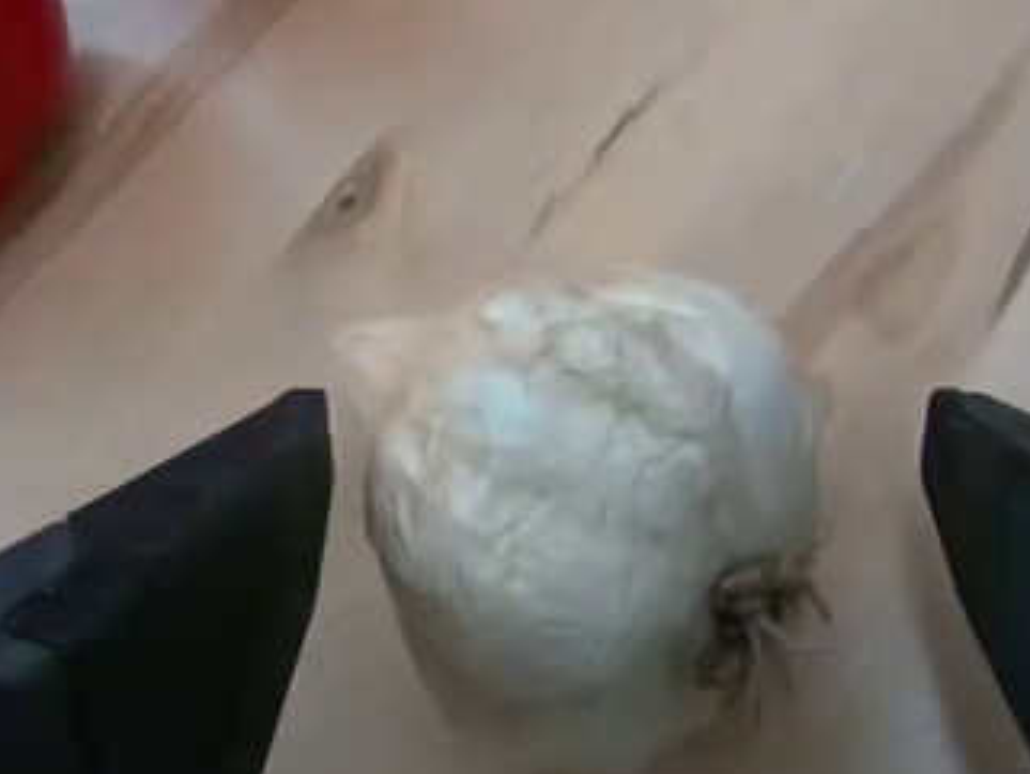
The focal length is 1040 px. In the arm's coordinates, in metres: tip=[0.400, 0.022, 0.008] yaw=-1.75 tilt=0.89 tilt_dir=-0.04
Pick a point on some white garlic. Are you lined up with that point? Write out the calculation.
White garlic: at (588, 489)
Spot straight below the gripper: (634, 431)
Offset right in the picture ≈ -0.003 m
Offset up in the picture ≈ -0.014 m
Picture right, in the arm's axes = (cos(yaw), sin(yaw)) = (cos(-1.75), sin(-1.75)) = (-0.178, -0.984)
Picture up, in the arm's axes = (-sin(yaw), cos(yaw)) = (0.984, -0.178)
Move = offset right · picture right + offset up · picture up = -0.003 · (-0.178, -0.984) + (-0.014) · (0.984, -0.178) = (-0.013, 0.005) m
New position = tip + move = (0.400, 0.022) + (-0.013, 0.005) = (0.387, 0.027) m
Distance to move = √((-0.013)² + 0.005²) = 0.014 m
Lined up (within 0.02 m)? 0.014 < 0.02, so yes
